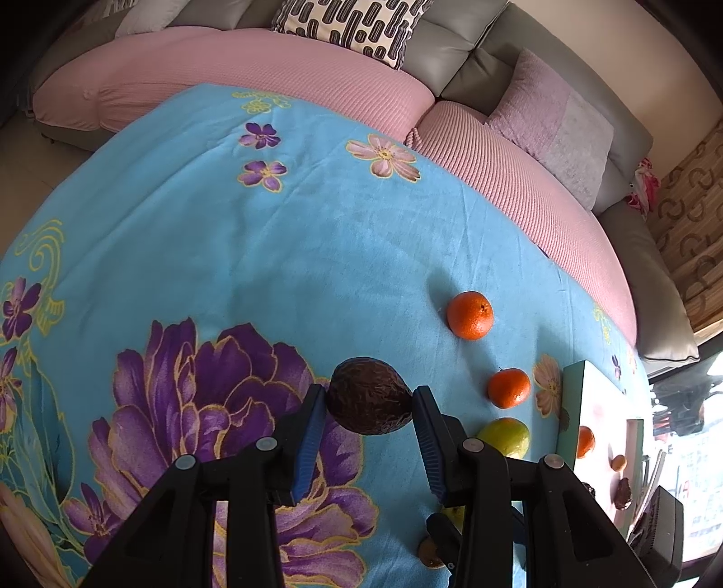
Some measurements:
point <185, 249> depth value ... 0.151 meters.
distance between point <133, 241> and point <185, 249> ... 0.043 meters.
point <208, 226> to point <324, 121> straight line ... 0.195 meters.
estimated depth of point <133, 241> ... 0.135 meters.
